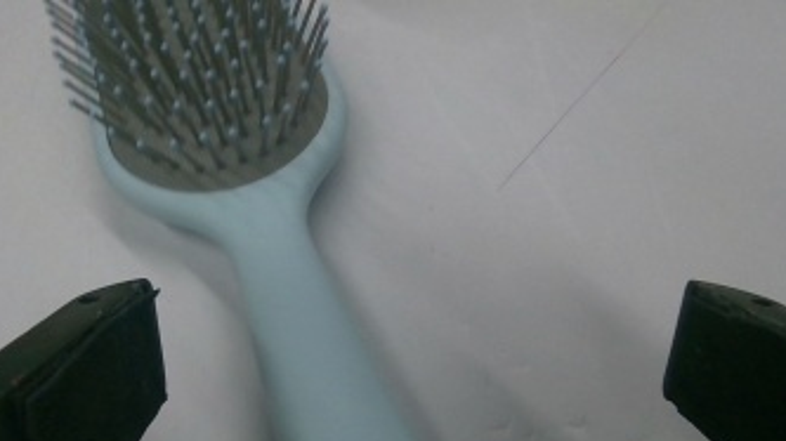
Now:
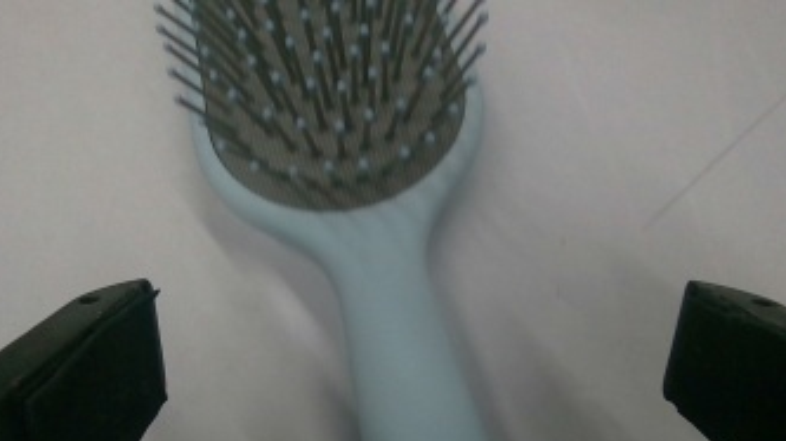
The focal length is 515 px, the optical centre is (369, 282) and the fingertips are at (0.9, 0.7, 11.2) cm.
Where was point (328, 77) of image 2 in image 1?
[200, 69]
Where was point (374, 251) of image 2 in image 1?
[262, 224]
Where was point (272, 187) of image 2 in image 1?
[165, 176]
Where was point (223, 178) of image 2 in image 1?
[122, 175]
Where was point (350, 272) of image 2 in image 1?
[246, 247]
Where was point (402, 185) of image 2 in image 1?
[279, 163]
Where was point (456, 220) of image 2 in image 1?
[339, 202]
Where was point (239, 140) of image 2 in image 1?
[130, 131]
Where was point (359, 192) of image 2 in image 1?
[242, 172]
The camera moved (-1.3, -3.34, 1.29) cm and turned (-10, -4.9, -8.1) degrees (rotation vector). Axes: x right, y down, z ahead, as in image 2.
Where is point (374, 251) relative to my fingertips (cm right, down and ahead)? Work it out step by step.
In image 1: (262, 224)
Lens distortion: small
Corrected for the turn = (262, 224) rotated by (10, 4.9, 8.1) degrees = (320, 120)
Disparity in y = 120 − 251 = -131 px
Pixels from centre = 120 − 282 = -162 px
Depth = (focal length × move down − pixels from centre × move ahead) / disparity = (515 × (-3.34) − (-162) × 1.29) / (-131) = (-1720.1 − (-208.98)) / (-131) = -1511.12 / (-131) = 11.5 cm
Right of the camera = (x − centre x) × depth / focal length = (374 − 369) × 11.5 / 515 = 0.1 cm
Down from the camera = (y − centre y) × depth / focal length = (251 − 282) × 11.5 / 515 = -0.7 cm
From the fingertips = (right, down, depth) − fingertips = (0.1, -0.7, 11.5) − (0.9, 0.7, 11.2) = (-0.8, -1.4, 0.3) cm
Between the fingers? maybe
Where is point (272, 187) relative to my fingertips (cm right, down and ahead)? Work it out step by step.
In image 1: (165, 176)
Lens distortion: small
Corrected for the turn = (165, 176) rotated by (10, 4.9, 8.1) degrees = (228, 57)
Disparity in y = 57 − 187 = -130 px
Pixels from centre = 57 − 282 = -225 px
Depth = (focal length × move down − pixels from centre × move ahead) / disparity = (515 × (-3.34) − (-225) × 1.29) / (-130) = (-1720.1 − (-290.25)) / (-130) = -1429.85 / (-130) = 11.0 cm
Right of the camera = (x − centre x) × depth / focal length = (272 − 369) × 11.0 / 515 = -2.1 cm
Down from the camera = (y − centre y) × depth / focal length = (187 − 282) × 11.0 / 515 = -2.0 cm
From the fingertips = (right, down, depth) − fingertips = (-2.1, -2.0, 11.0) − (0.9, 0.7, 11.2) = (-3.0, -2.7, -0.2) cm
Between the fingers? no
